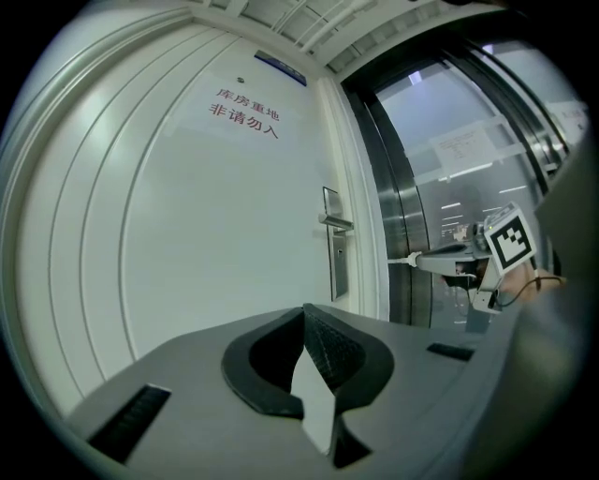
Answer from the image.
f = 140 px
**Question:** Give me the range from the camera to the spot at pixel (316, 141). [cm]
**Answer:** The depth is 44.6 cm.

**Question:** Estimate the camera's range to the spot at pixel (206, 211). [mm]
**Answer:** I'd say 210 mm.

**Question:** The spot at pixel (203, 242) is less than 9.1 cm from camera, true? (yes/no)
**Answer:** no

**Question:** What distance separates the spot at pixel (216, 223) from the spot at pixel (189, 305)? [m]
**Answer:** Close to 0.140 m.

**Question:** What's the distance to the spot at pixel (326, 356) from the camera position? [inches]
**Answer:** Estimated at 3.0 in.

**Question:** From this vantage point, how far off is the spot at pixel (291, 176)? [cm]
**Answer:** It's about 34.4 cm away.

